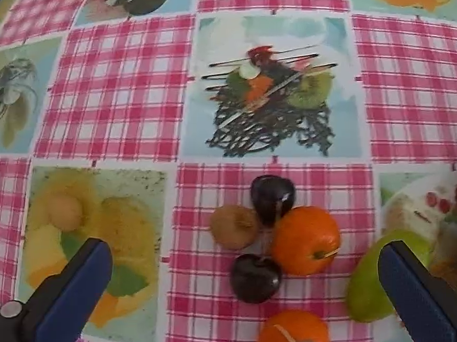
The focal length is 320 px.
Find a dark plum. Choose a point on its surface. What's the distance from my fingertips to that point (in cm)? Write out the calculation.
Where the fingertips would meet: at (241, 230), depth ≈ 13.1 cm
Dark plum: at (273, 192), depth ≈ 16.9 cm
Forward = object depth − fingertip depth = 16.9 − 13.1 = 3.8 cm
Right of the fingertips ≈ 1.7 cm
Down from the fingertips ≈ -1.0 cm
Distance = √(forward² + right² + down²) = √(3.8² + 1.7² + (-1.0)²) = 4.3 cm
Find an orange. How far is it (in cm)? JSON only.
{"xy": [293, 341], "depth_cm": 13.4}
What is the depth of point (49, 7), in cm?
28.1
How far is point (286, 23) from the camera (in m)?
0.235
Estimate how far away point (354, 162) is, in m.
0.194
